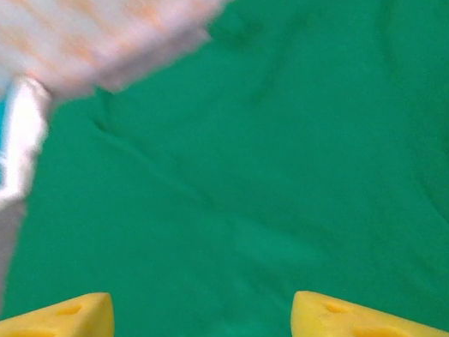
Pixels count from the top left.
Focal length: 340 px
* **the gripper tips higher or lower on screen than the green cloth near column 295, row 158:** lower
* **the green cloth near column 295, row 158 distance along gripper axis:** 0.21 m
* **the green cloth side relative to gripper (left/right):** right
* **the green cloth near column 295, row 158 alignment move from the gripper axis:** 0.08 m to the right and 0.04 m down
